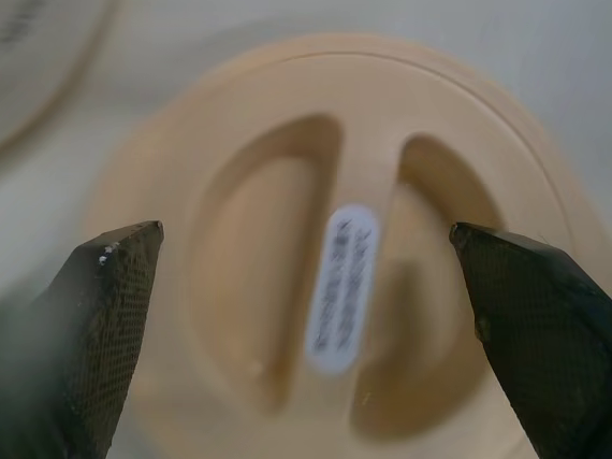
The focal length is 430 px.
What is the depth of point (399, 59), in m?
0.11
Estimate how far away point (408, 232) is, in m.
0.11
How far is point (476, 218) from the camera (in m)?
0.11
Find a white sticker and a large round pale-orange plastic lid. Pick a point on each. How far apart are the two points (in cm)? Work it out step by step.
White sticker: pixel (350, 241), depth ≈ 9.6 cm
Large round pale-orange plastic lid: pixel (307, 178), depth ≈ 11.2 cm
Gap in the image plane ≈ 1.7 cm
Depth gap = 11.2 - 9.6 = 1.6 cm
Total distance = √(gap in the image plane² + depth gap²) = √(1.7² + 1.6²) = 2.3 cm
